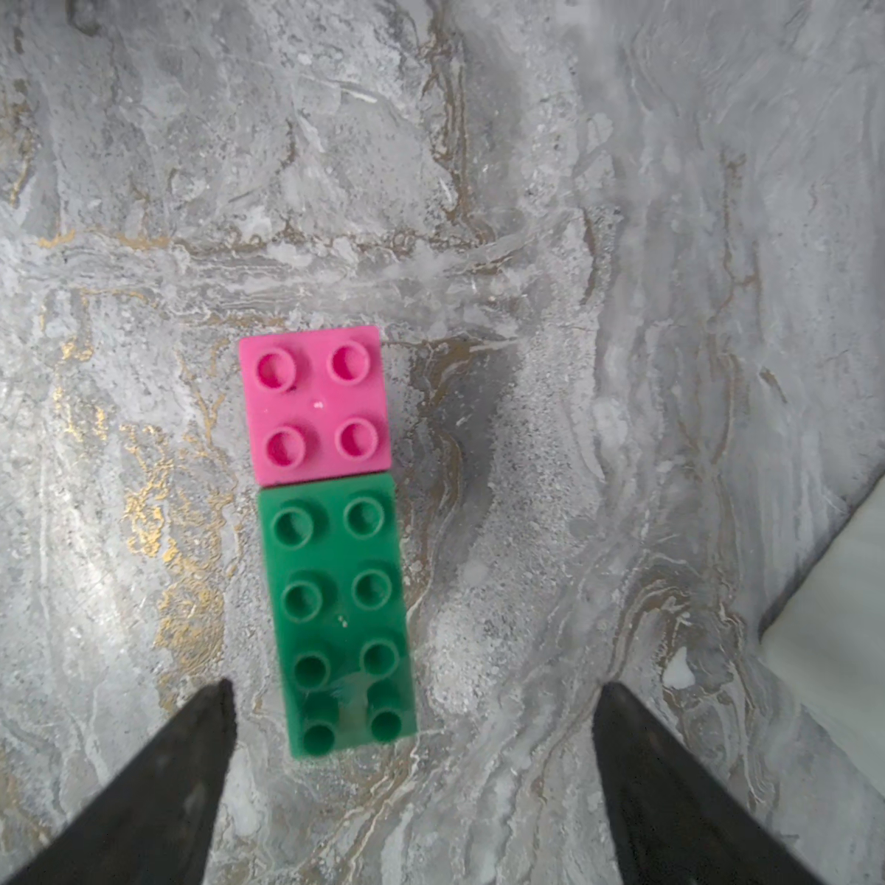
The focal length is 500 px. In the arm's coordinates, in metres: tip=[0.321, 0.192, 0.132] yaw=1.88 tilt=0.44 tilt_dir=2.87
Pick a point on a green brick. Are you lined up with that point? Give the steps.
Green brick: pixel (341, 611)
Going straight down, the gripper lands at: (393, 646)
Offset right in the image ≈ -0.013 m
Offset up in the image ≈ 0.009 m
Image right, in the arm's axes = (cos(yaw), sin(yaw)) = (cos(1.88), sin(1.88)) = (-0.304, 0.953)
Image up, in the arm's axes = (-sin(yaw), cos(yaw)) = (-0.953, -0.304)
Move = offset right · image right + offset up · image up = -0.013 · (-0.304, 0.953) + 0.009 · (-0.953, -0.304) = (-0.005, -0.015) m
Target = tip + move = (0.321, 0.192) + (-0.005, -0.015) = (0.316, 0.177) m
Distance to move = √((-0.005)² + (-0.015)²) = 0.016 m
Lined up (within 0.02 m)? 0.016 < 0.02, so yes
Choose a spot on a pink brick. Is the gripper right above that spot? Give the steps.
Pink brick: pixel (316, 403)
Going straight down, the gripper lands at: (393, 646)
Offset right in the image ≈ -0.017 m
Offset up in the image ≈ 0.055 m
Image right, in the arm's axes = (cos(yaw), sin(yaw)) = (cos(1.88), sin(1.88)) = (-0.304, 0.953)
Image up, in the arm's axes = (-sin(yaw), cos(yaw)) = (-0.953, -0.304)
Move = offset right · image right + offset up · image up = -0.017 · (-0.304, 0.953) + 0.055 · (-0.953, -0.304) = (-0.047, -0.033) m
Target = tip + move = (0.321, 0.192) + (-0.047, -0.033) = (0.274, 0.159) m
Distance to move = √((-0.047)² + (-0.033)²) = 0.057 m
Lined up (within 0.02 m)? 0.057 ≥ 0.02, so no
